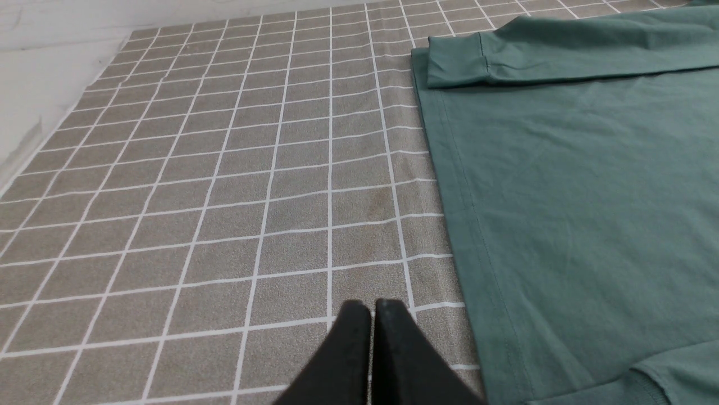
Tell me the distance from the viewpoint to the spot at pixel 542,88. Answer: 460 mm
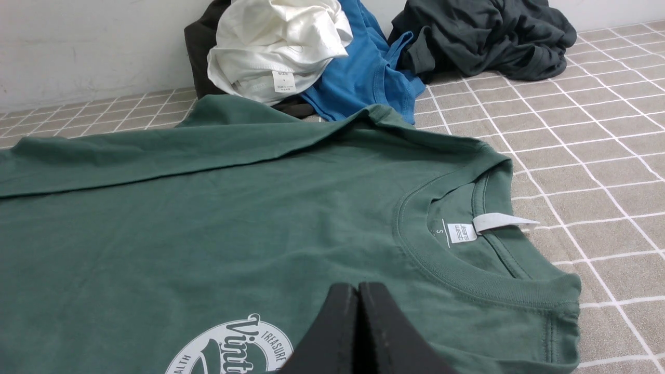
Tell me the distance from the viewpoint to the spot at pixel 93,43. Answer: 781 mm
